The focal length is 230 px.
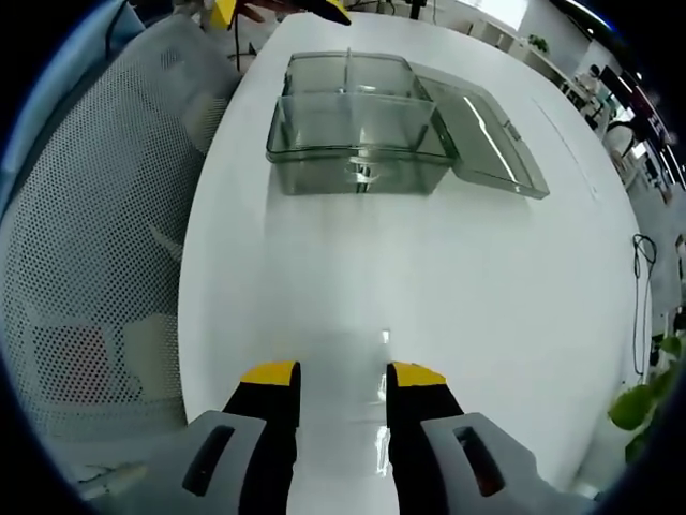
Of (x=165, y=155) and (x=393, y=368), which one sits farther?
(x=165, y=155)

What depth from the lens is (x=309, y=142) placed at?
165mm

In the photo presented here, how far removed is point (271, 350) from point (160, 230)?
0.158 metres

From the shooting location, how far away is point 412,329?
0.429 ft

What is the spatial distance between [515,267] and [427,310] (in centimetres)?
9.1

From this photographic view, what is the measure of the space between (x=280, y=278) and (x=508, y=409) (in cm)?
19.9

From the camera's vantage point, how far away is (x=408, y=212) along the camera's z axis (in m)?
0.153

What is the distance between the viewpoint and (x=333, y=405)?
11.6 centimetres

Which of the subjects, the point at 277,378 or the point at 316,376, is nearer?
the point at 277,378

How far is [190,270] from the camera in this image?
135 mm

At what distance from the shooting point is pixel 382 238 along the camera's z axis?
0.482 feet

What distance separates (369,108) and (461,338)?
16.9 cm

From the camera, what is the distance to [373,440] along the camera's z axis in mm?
109

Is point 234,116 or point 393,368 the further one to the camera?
point 234,116

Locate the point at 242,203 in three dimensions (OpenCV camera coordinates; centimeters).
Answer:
(-7.4, -4.3, 15.1)

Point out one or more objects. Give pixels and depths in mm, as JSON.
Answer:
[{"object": "faint glint", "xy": [385, 338], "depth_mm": 129}]

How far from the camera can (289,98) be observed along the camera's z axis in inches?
4.65

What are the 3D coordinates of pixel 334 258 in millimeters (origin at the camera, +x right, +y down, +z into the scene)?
(-6, -3, 142)
